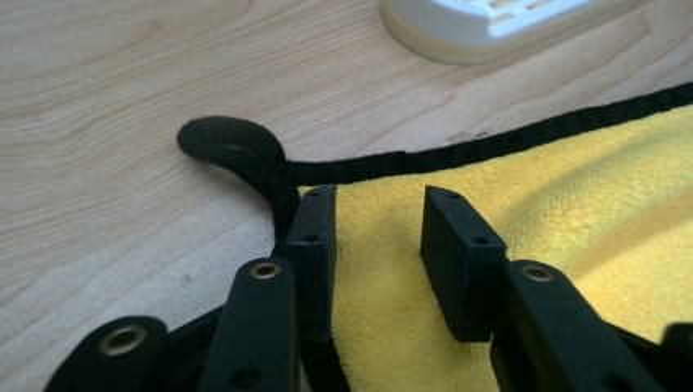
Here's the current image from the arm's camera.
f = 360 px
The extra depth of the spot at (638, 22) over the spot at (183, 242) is 7.7 centimetres.
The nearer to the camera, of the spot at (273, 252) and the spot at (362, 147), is the spot at (273, 252).
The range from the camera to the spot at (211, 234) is 11.1 centimetres.
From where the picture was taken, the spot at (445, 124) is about 14.1 centimetres away.
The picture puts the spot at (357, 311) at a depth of 9.6 centimetres.
